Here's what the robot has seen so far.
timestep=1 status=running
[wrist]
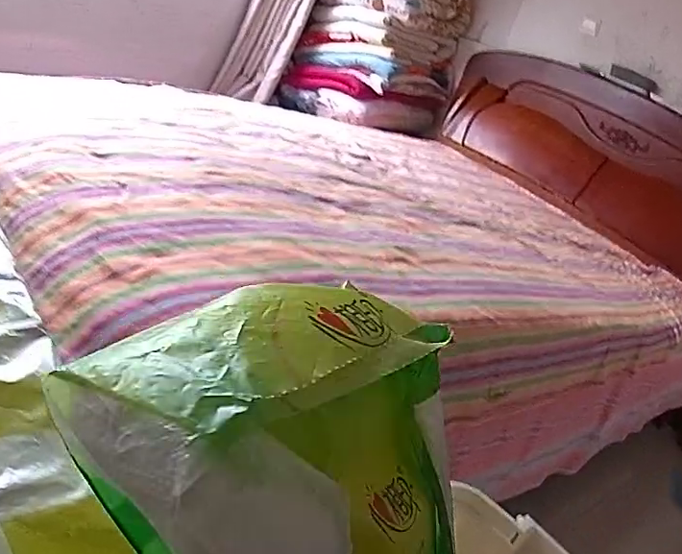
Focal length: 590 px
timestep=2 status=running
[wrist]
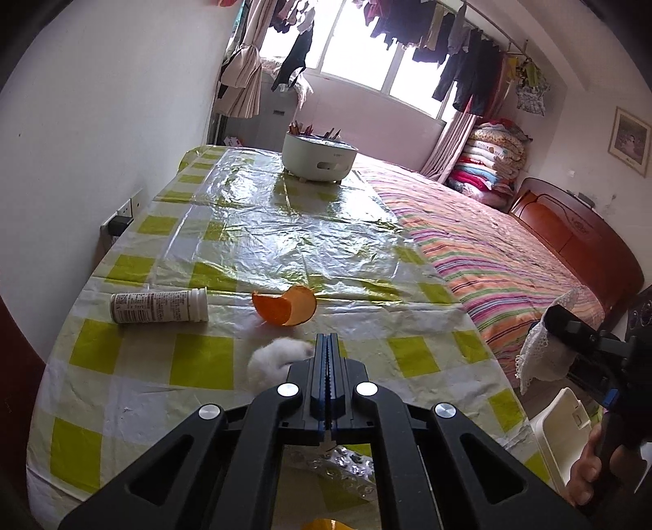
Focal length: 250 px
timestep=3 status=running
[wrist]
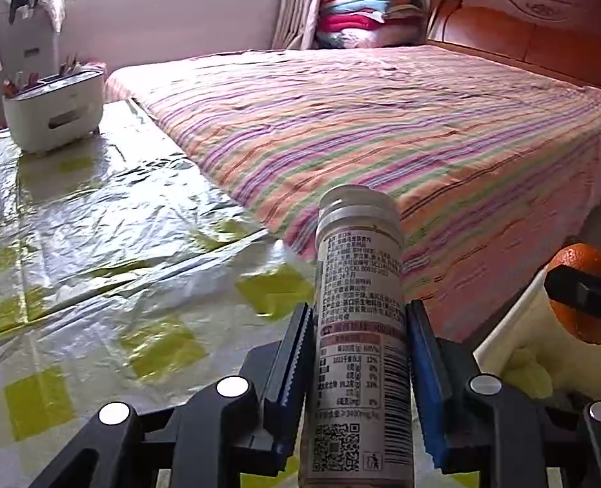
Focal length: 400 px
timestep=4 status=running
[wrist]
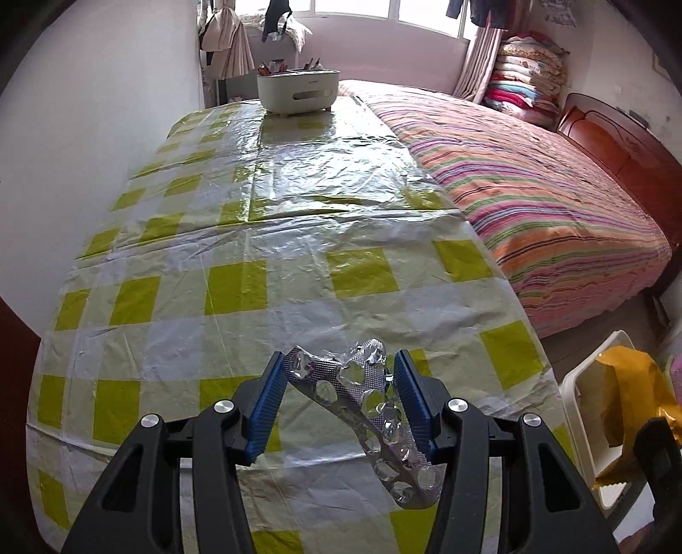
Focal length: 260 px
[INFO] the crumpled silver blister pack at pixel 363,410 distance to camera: 0.11 m
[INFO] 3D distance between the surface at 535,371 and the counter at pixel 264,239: 0.29 m
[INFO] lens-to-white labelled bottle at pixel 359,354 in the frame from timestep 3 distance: 0.10 m
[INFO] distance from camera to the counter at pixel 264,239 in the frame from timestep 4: 0.25 m
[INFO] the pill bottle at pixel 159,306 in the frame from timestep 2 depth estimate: 0.19 m
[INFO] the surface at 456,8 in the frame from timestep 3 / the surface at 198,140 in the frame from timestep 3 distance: 2.26 m
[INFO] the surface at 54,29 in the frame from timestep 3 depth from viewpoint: 1.48 m
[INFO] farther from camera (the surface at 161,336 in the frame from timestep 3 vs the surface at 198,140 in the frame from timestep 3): the surface at 198,140 in the frame from timestep 3
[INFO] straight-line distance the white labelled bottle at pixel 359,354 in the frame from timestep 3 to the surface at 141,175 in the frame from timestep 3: 0.52 m
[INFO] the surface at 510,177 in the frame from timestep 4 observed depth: 0.40 m
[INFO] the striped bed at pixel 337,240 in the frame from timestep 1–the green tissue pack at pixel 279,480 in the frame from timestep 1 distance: 0.64 m
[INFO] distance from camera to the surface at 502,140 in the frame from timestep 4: 0.59 m
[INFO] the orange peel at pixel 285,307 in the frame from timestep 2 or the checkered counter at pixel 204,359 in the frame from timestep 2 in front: the checkered counter
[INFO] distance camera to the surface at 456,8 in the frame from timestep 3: 2.09 m
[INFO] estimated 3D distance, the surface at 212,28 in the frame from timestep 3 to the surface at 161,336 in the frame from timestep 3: 2.76 m
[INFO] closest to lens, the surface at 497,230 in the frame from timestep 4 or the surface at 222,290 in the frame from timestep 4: the surface at 222,290 in the frame from timestep 4
